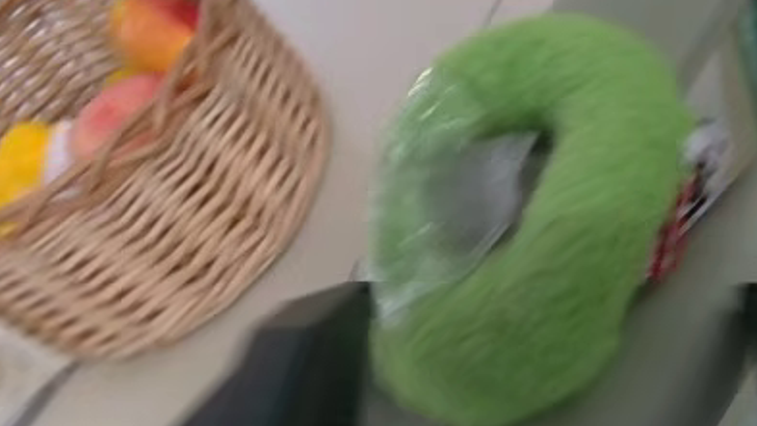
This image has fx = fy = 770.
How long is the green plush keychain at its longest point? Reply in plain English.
I'd put the green plush keychain at 60 mm.
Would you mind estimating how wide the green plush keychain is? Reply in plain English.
About 40 mm.
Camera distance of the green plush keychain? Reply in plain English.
Roughly 98 mm.
